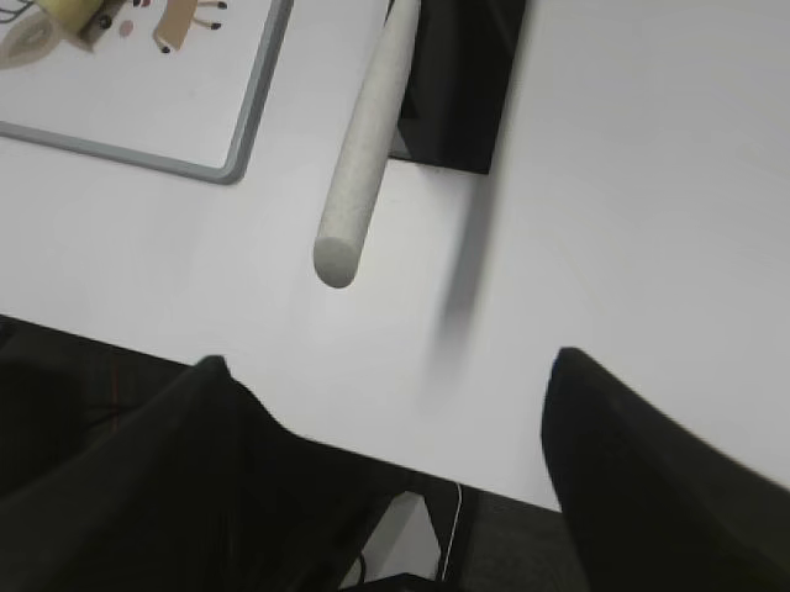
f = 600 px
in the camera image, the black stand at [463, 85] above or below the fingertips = above
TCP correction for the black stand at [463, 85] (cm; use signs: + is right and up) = [5.1, 2.2]
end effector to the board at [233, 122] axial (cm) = 31.4
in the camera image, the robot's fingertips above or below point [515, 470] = above
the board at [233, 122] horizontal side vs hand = left
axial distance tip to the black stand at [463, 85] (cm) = 29.6
